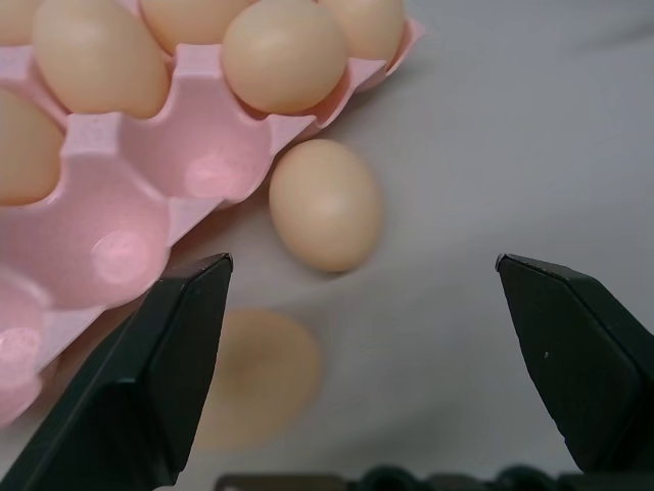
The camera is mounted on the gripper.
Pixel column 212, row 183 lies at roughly 15.2 centimetres from the camera.
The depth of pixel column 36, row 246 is 12.4 centimetres.
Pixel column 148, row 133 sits 14.1 centimetres from the camera.
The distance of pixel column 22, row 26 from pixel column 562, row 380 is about 19.8 centimetres.
